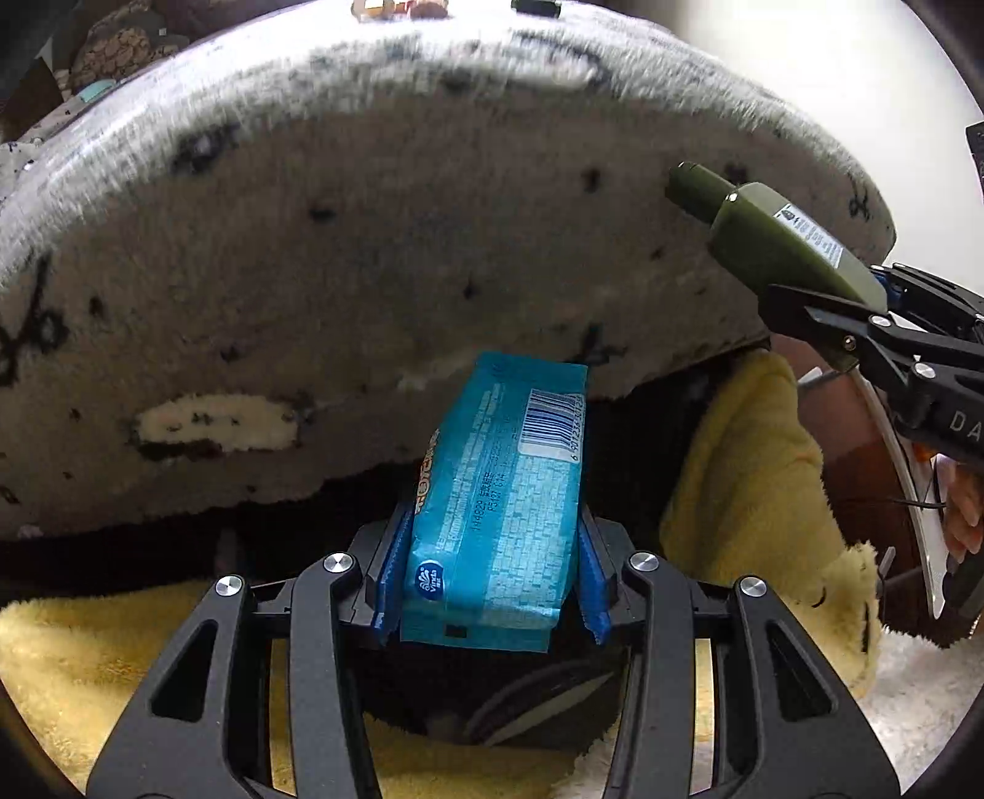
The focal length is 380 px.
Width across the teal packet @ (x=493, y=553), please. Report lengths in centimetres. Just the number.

4.4

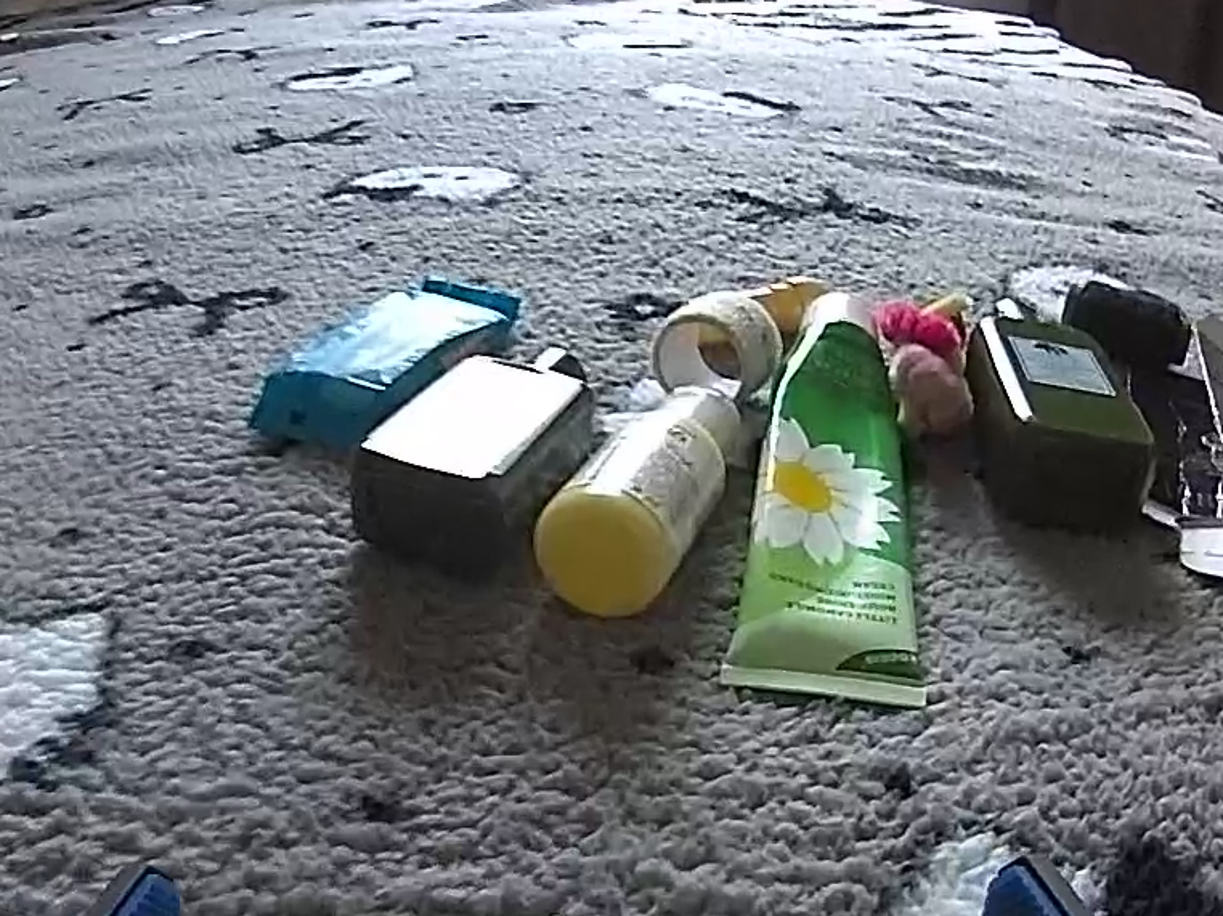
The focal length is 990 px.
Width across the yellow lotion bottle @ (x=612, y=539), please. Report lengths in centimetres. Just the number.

2.9

